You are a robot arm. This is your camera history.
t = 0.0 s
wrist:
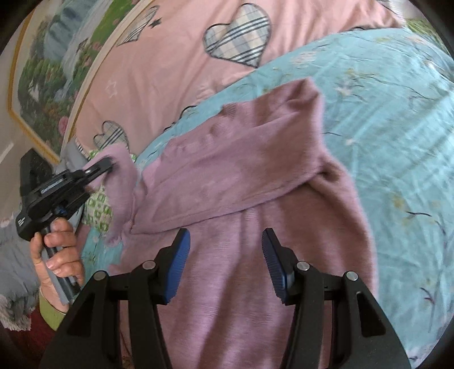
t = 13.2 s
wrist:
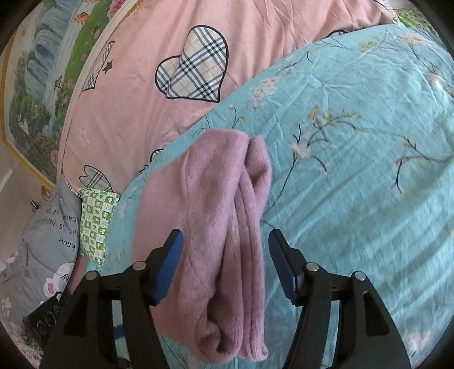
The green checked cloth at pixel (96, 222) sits 604 mm from the camera.
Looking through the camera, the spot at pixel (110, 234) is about 568 mm away.
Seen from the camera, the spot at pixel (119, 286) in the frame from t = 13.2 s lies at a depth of 61 mm.
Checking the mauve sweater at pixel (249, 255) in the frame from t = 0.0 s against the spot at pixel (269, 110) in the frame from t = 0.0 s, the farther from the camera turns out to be the spot at pixel (269, 110) in the frame from t = 0.0 s.
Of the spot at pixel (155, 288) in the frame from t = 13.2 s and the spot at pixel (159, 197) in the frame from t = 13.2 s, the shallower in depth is the spot at pixel (155, 288) in the frame from t = 13.2 s.
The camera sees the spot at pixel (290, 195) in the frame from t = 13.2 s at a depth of 176 mm.
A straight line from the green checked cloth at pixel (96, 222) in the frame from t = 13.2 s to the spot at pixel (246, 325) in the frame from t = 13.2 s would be 761 mm long.
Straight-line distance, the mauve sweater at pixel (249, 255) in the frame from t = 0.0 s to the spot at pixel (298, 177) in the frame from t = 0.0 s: 98 mm.
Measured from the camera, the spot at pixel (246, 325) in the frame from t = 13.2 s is 111 mm away.
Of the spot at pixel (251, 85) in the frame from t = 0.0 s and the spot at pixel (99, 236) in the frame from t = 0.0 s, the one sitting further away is the spot at pixel (99, 236) in the frame from t = 0.0 s.
